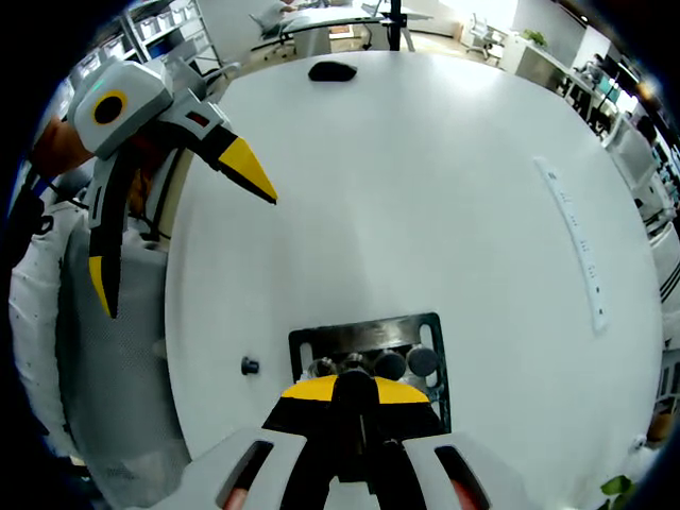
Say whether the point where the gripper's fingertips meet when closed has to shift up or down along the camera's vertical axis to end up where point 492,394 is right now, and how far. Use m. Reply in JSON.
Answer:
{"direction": "down", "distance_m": 0.062}

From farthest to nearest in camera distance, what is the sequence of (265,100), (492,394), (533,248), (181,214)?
(265,100), (181,214), (533,248), (492,394)

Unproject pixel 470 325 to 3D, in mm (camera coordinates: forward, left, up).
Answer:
(192, -115, -51)

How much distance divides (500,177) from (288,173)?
28.1 centimetres

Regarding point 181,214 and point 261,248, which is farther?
point 181,214

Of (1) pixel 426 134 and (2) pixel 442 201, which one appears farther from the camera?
(1) pixel 426 134

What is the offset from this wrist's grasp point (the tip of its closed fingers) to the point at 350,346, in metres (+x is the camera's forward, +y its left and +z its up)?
(0.025, 0.004, 0.010)

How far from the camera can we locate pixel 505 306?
19.4cm

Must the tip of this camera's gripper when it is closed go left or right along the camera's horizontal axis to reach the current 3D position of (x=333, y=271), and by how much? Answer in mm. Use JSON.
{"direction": "left", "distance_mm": 21}

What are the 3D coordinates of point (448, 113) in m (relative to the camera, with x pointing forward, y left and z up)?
(0.278, -0.162, 0.262)

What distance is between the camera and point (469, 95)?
30.0 cm

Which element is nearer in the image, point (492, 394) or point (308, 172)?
point (492, 394)

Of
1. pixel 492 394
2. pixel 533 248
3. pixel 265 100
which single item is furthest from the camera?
pixel 265 100

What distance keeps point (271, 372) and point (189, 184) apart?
29.8cm

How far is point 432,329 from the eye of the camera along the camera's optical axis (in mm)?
189

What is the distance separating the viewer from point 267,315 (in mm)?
205

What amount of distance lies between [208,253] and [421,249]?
0.236 metres

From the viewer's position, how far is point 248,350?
19.6cm

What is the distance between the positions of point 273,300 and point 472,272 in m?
0.199

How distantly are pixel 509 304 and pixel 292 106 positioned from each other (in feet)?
1.385

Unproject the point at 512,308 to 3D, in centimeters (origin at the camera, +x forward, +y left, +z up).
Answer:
(19.3, -17.1, -3.8)

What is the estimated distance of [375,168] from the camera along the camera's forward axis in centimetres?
24.6

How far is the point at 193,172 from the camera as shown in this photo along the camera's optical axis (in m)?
0.271

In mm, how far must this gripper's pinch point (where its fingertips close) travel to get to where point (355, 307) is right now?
83

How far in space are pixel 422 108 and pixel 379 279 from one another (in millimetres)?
294

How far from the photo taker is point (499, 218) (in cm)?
22.1

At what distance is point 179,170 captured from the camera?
1.282 m
